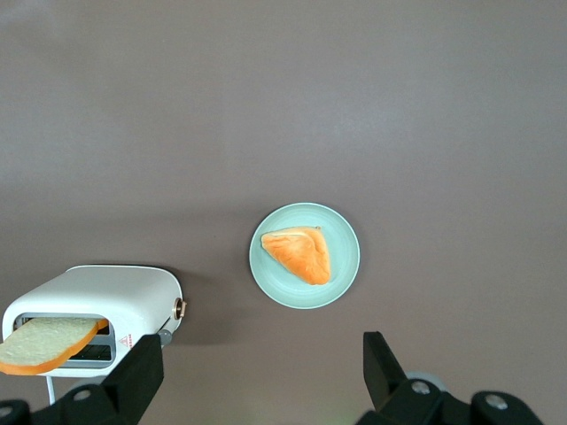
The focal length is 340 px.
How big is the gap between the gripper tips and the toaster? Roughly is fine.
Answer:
43 cm
